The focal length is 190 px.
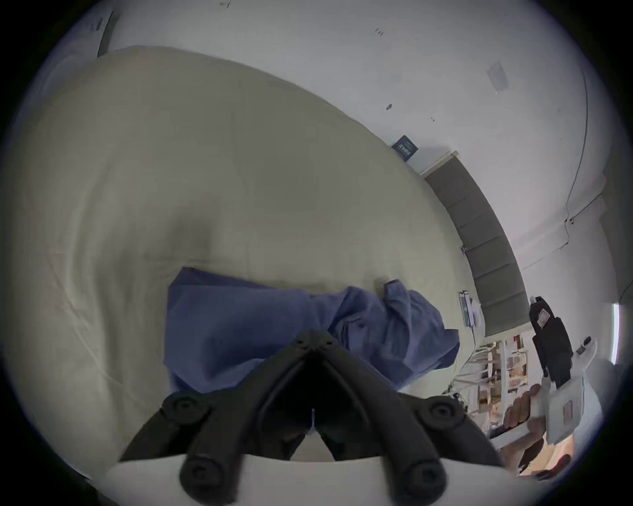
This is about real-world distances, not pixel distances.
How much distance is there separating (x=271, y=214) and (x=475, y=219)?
114.0cm

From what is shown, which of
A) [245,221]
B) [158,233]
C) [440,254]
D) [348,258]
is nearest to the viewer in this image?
[158,233]

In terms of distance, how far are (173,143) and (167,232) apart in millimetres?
136

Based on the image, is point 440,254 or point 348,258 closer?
point 348,258

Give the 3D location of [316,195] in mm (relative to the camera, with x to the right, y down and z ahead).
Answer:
(-2, -87, 271)

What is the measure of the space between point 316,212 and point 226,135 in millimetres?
183

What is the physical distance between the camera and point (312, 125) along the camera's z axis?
0.411 metres

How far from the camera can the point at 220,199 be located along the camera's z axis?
0.177m

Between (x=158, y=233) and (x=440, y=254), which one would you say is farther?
(x=440, y=254)

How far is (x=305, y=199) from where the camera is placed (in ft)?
0.831

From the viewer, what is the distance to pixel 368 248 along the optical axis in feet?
0.949

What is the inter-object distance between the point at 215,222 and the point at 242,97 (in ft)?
1.178

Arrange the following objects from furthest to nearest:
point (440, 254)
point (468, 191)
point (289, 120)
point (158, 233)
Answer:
1. point (468, 191)
2. point (440, 254)
3. point (289, 120)
4. point (158, 233)

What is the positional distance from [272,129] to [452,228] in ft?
3.228

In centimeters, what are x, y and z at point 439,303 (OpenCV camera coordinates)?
(30.8, 12.4, 39.6)

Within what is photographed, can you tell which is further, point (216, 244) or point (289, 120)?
point (289, 120)

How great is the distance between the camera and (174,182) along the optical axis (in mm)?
151

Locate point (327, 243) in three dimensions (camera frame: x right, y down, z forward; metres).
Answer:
(0.014, -0.014, 0.241)

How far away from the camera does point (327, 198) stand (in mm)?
286

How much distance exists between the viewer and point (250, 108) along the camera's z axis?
0.967ft

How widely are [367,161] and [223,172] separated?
435mm

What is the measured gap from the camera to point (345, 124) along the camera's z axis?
0.603 m

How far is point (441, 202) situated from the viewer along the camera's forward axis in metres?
0.999
